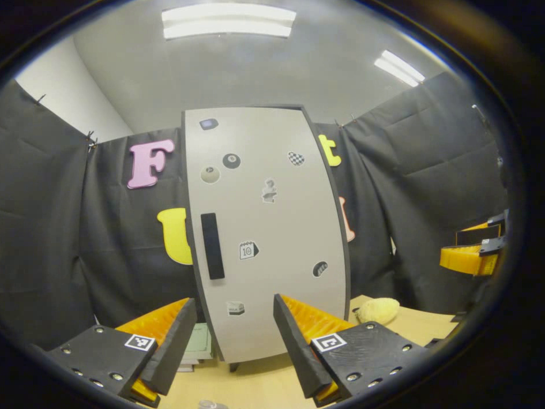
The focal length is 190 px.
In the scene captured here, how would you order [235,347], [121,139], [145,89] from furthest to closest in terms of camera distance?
[145,89] > [121,139] > [235,347]

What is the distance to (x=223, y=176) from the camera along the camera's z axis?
437mm

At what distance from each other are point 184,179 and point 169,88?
198.6 centimetres

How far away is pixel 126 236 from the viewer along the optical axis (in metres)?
0.683

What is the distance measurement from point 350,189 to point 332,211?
28.40 inches

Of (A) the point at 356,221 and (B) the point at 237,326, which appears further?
(A) the point at 356,221

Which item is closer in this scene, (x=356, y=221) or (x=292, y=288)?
(x=292, y=288)

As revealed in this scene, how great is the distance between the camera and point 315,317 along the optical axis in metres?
0.105

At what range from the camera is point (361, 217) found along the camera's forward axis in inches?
40.52

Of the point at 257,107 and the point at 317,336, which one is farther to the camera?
the point at 257,107

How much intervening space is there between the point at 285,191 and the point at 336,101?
96.48 inches

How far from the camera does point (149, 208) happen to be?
30.27 inches

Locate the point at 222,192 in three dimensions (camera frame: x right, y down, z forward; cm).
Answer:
(-11.8, -3.2, 42.8)

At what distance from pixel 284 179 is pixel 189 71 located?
1.918 meters

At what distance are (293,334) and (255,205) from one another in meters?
0.369

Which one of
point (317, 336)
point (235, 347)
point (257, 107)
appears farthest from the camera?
point (257, 107)

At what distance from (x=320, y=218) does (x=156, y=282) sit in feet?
2.614

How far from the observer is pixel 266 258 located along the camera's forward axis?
16.60 inches

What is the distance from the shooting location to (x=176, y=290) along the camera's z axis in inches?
27.51

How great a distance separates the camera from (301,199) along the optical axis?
466 mm

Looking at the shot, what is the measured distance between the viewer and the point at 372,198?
1058mm

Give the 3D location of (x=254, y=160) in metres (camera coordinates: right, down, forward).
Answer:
(-0.045, -0.131, 0.465)

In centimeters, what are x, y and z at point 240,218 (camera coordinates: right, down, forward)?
(-7.4, 3.9, 42.6)
